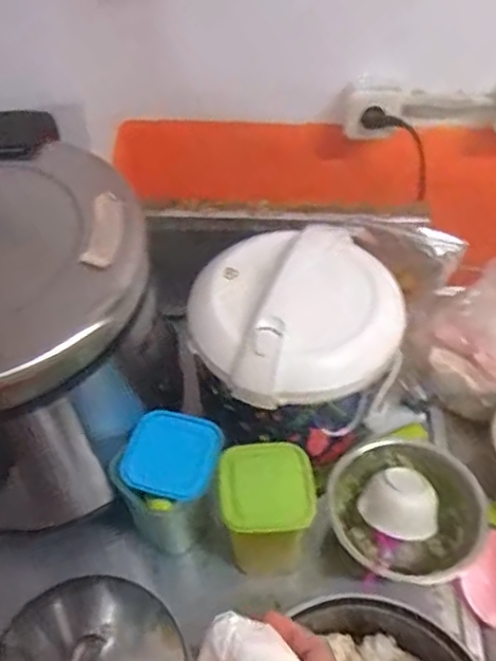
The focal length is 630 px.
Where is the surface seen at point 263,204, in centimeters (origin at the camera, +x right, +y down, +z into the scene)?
(2.0, -18.2, 91.2)

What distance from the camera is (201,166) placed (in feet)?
3.555

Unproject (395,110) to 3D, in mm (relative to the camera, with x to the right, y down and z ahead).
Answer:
(223, -338, 989)

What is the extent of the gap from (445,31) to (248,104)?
321 millimetres

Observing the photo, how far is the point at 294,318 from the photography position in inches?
27.16

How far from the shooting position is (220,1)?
0.934 metres

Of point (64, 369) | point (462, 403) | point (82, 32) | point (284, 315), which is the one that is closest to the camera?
point (64, 369)

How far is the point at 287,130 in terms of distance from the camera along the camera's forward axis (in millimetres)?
1051

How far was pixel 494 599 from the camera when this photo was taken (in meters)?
0.690

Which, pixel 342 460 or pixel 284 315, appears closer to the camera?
pixel 284 315

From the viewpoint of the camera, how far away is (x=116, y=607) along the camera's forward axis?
0.765 meters

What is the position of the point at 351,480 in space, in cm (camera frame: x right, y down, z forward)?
(12.4, 18.3, 78.3)

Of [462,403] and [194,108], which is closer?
[462,403]

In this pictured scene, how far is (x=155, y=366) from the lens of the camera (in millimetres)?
762

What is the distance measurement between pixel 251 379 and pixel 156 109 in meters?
0.670

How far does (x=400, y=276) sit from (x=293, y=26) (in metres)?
0.413

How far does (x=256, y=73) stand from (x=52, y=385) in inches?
27.31

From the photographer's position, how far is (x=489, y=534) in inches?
28.27

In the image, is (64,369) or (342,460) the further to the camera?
(342,460)

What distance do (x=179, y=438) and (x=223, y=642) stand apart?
1.027ft

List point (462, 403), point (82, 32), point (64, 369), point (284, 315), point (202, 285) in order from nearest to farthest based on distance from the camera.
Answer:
point (64, 369) → point (284, 315) → point (202, 285) → point (462, 403) → point (82, 32)

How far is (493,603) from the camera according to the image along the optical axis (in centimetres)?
69.0

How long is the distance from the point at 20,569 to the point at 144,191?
2.102 feet
